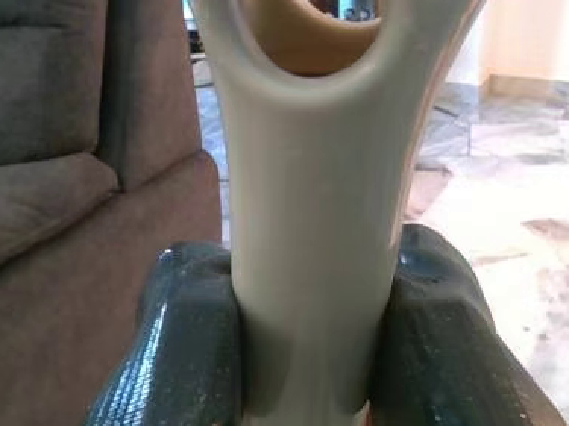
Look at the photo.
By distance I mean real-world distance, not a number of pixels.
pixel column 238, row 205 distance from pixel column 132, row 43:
88.6 centimetres
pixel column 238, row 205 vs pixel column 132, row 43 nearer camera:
pixel column 238, row 205
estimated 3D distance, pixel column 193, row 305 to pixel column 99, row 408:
1.8 centimetres
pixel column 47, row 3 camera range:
80.8 centimetres
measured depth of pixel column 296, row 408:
8.5 centimetres
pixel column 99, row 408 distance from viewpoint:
6.3 centimetres
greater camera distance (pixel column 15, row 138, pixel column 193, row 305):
pixel column 15, row 138
